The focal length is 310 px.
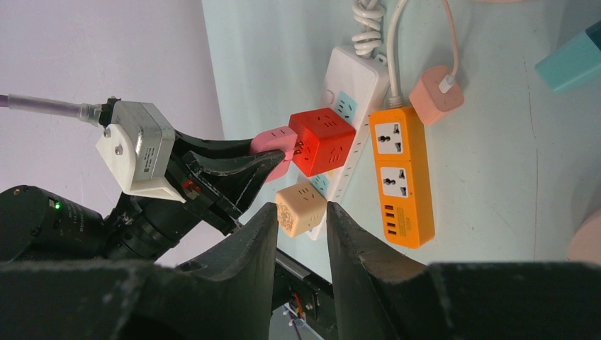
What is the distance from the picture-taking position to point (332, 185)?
43.7 cm

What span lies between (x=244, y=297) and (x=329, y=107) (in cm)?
35.7

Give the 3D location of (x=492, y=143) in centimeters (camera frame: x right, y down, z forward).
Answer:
(17.5, -2.6, 28.0)

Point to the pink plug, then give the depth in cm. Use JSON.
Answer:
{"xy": [273, 145], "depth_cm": 32.1}

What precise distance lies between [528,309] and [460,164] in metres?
0.310

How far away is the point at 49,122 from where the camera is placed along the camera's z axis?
63.0cm

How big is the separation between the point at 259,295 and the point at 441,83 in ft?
0.836

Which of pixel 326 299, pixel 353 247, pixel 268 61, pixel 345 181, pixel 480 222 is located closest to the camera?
pixel 353 247

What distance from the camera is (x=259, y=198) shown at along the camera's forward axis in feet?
2.335

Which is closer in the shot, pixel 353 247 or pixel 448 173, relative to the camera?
pixel 353 247

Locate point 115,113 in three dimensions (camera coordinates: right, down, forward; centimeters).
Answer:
(-12.0, -3.7, 19.5)

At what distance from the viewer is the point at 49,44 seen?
24.02 inches

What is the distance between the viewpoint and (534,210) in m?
0.265

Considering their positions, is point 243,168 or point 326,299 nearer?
point 243,168

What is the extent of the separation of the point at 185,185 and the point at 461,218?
27.6cm

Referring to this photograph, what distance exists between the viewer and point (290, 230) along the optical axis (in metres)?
0.441

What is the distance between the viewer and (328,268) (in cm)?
55.1

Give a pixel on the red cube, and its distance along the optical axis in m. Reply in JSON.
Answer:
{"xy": [322, 138], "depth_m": 0.344}

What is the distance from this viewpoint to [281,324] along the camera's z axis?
76.5 cm
